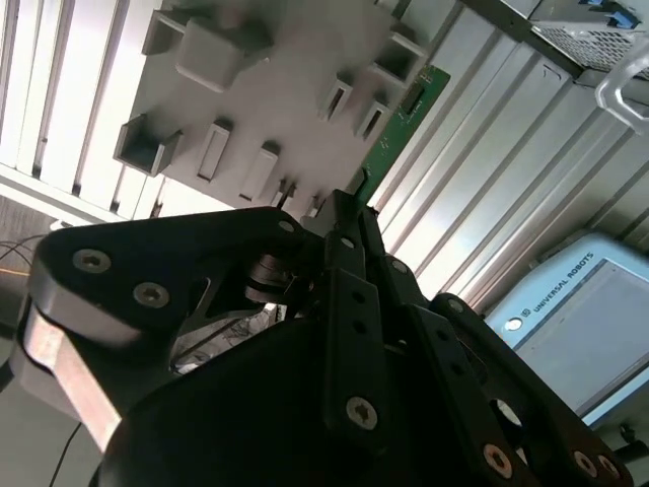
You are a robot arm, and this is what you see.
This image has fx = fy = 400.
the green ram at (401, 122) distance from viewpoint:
16 centimeters
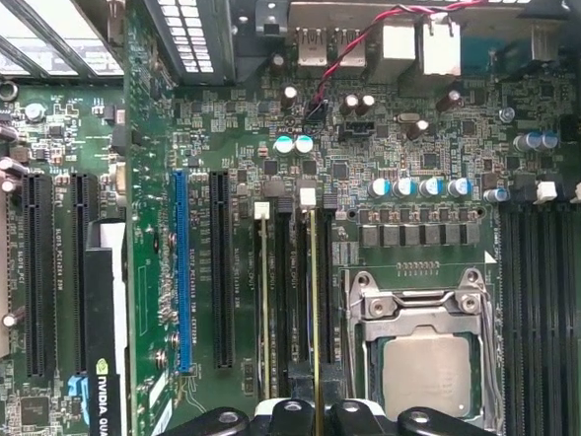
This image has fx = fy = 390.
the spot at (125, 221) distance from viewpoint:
12 centimeters
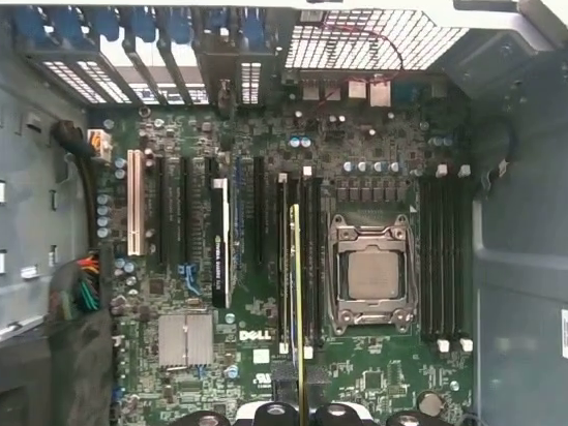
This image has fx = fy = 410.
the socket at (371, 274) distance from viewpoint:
35 centimeters
